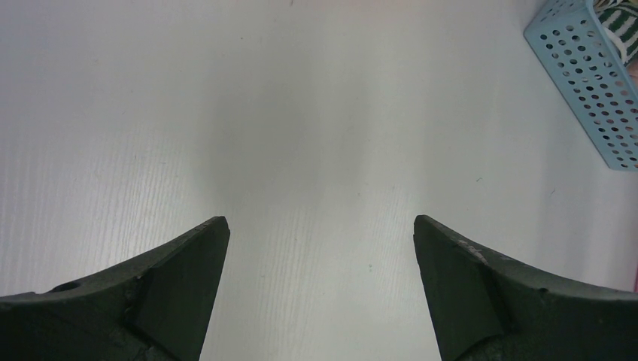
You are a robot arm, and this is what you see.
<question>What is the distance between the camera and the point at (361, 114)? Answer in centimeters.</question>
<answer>~34 cm</answer>
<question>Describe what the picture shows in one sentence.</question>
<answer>Two black gripper fingers reach over a mostly empty pale surface, with part of a light blue perforated plastic basket holding a striped item at the top right.</answer>
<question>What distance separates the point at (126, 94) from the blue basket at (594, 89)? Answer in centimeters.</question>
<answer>~52 cm</answer>
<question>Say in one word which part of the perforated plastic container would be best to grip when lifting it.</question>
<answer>Rim</answer>
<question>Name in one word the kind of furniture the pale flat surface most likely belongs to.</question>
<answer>Table</answer>
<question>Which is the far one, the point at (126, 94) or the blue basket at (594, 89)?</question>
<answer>the blue basket at (594, 89)</answer>
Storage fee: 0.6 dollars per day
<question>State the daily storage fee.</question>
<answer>0.6 dollars per day</answer>
